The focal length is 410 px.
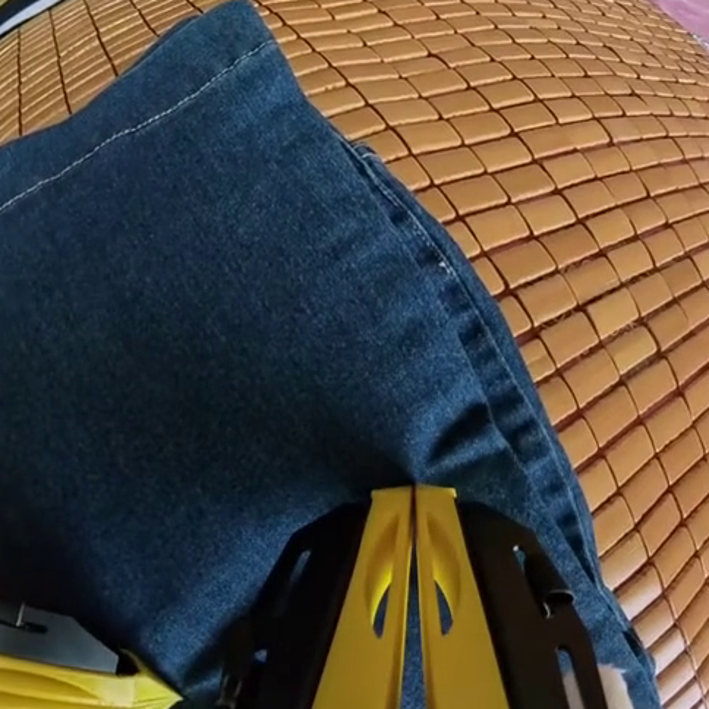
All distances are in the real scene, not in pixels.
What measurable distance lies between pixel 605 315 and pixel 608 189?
11.2 cm

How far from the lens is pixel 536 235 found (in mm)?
244

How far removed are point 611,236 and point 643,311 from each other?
57 mm

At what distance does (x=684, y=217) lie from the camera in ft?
0.893

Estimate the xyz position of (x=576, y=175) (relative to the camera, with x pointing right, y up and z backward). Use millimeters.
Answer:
(150, 140, -267)

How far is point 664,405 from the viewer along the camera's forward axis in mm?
217

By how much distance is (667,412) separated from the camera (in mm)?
216

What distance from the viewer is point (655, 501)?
196mm

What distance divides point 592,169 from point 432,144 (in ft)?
0.404

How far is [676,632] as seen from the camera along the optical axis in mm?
166

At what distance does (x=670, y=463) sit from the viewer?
205 mm

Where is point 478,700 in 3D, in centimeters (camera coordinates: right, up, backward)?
(1.9, -5.4, -4.7)

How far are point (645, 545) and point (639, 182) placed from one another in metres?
0.275

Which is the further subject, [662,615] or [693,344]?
[693,344]

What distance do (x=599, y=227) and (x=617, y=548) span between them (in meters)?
0.212

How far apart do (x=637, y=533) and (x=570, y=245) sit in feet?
0.610

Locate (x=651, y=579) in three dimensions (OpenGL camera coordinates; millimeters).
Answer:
(180, -124, -178)

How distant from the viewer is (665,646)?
0.532 feet

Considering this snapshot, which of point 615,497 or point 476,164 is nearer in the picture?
point 615,497

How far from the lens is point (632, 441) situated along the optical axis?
206 mm
